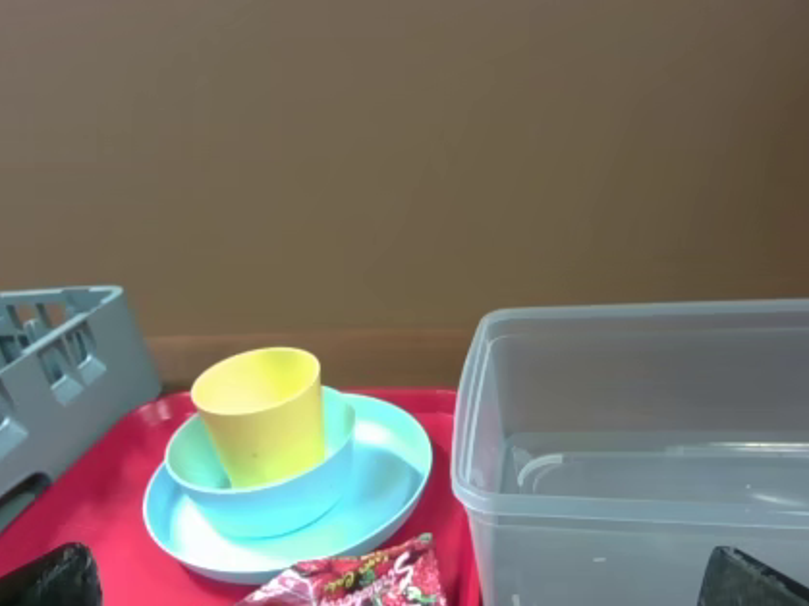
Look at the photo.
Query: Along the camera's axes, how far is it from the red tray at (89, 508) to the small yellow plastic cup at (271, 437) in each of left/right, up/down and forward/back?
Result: 13.9 centimeters right / 6.0 centimeters up / 7.9 centimeters back
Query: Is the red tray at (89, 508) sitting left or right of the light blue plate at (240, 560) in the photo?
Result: left
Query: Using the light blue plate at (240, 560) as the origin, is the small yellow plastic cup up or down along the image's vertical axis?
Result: up
